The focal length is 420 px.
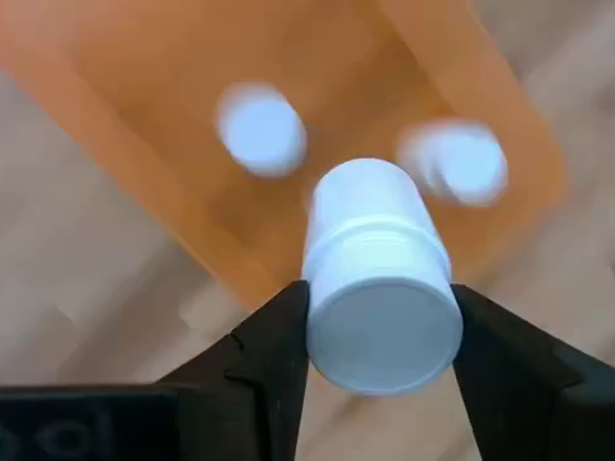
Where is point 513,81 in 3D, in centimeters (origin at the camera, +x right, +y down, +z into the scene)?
(13.2, -9.6, 25.5)

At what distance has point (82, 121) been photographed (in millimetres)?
260

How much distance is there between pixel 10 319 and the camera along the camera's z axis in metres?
0.279

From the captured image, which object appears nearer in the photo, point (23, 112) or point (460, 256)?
point (23, 112)

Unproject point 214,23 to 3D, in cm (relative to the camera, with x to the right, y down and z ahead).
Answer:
(-5.5, -12.5, 25.6)

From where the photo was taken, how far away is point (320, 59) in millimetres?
266

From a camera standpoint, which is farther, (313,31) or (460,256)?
(460,256)

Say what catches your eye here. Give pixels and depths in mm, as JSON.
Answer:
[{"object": "white pill bottle", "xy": [373, 293], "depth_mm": 87}]

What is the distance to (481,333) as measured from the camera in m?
0.079

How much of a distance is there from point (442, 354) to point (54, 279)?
0.874ft

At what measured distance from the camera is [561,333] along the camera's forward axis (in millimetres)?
325

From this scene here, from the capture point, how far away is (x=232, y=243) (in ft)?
0.928

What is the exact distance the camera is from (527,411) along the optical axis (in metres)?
0.063

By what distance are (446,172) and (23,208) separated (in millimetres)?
251

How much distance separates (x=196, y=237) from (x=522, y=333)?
229 mm

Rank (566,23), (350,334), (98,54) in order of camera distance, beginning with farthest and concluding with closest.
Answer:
(566,23), (98,54), (350,334)

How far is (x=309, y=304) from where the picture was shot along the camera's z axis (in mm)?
97
